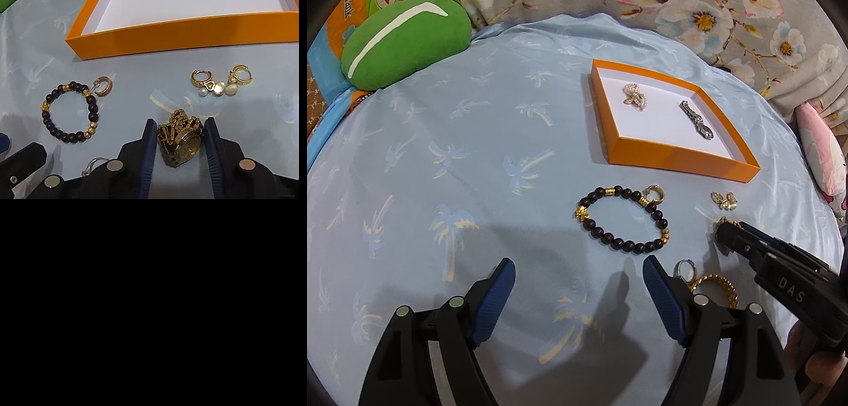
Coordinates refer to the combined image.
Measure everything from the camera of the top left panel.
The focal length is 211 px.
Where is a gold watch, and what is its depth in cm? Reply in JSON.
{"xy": [181, 141], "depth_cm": 11.6}
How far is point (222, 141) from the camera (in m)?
0.10
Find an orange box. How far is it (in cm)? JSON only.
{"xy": [189, 35], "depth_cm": 15.6}
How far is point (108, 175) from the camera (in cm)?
7.0
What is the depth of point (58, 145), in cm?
14.7
